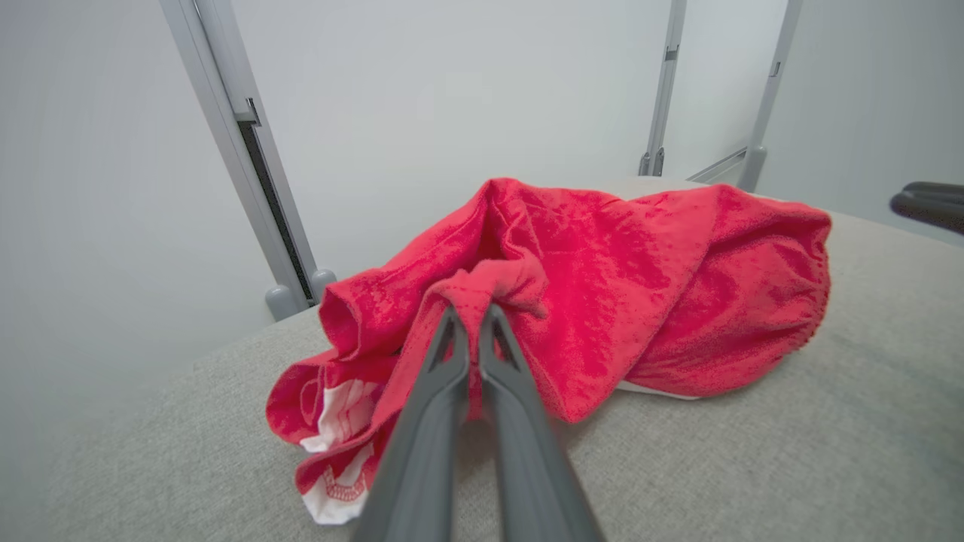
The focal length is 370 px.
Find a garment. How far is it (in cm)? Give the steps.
Location: (660, 288)
Opposite edges: (500, 179), (582, 418)
Apparent size = sqrt((582 - 500)^2 + (418 - 179)^2) = 253 px
Real size ≈ 11.2 cm
Depth = focal length * real size / apparent size = 370 * 11.2 / 253 = 16.4 cm
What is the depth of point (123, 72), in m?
0.378
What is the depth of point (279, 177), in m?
0.525
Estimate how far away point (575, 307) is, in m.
0.183
